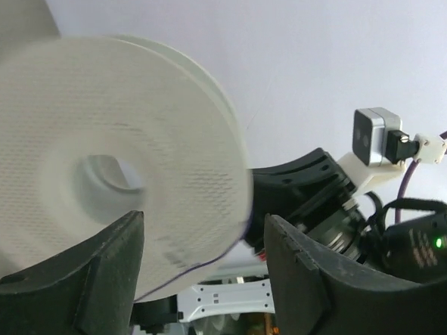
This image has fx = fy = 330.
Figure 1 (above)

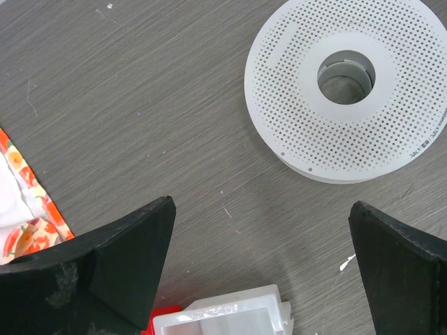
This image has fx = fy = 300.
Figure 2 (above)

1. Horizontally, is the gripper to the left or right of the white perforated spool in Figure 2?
left
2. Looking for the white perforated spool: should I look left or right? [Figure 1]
left
